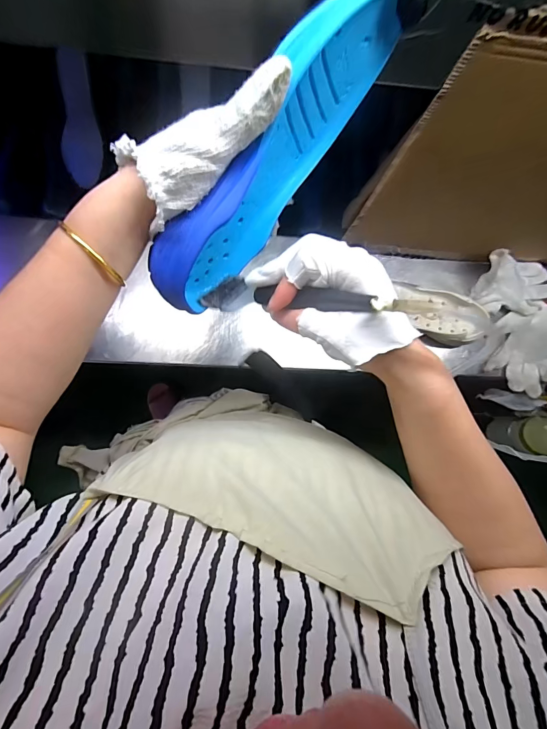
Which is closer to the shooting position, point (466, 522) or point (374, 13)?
point (374, 13)

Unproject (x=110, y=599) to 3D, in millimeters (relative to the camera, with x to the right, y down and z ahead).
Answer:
(-77, 110, 169)

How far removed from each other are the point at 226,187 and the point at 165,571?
23.9 cm

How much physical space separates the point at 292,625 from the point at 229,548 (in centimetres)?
4.8

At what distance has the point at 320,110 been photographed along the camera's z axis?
286 millimetres

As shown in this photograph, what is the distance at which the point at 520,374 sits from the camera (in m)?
0.693

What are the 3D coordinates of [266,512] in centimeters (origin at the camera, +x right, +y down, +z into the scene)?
(-0.5, 8.7, 21.8)

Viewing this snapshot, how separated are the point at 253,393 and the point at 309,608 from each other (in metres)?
0.313

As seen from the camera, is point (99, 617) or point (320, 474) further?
point (320, 474)

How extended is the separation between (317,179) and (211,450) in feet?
2.052

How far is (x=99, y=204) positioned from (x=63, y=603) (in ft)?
0.737

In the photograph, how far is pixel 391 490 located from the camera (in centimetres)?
27.5

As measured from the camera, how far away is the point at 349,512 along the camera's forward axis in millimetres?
239

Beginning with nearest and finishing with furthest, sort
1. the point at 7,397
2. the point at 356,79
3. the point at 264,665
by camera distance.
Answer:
the point at 264,665 → the point at 7,397 → the point at 356,79

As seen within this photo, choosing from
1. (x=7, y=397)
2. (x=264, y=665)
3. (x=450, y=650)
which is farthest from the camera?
(x=7, y=397)

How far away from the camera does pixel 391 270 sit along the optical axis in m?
0.692

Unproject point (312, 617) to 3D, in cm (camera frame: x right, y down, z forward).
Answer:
(1.7, 11.3, 16.7)

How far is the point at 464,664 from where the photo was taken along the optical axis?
183 mm

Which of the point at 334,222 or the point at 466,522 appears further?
the point at 334,222

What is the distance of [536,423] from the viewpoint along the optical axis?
0.739m

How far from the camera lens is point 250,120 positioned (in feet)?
0.753

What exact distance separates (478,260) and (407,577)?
63.9cm

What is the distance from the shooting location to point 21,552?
0.593ft
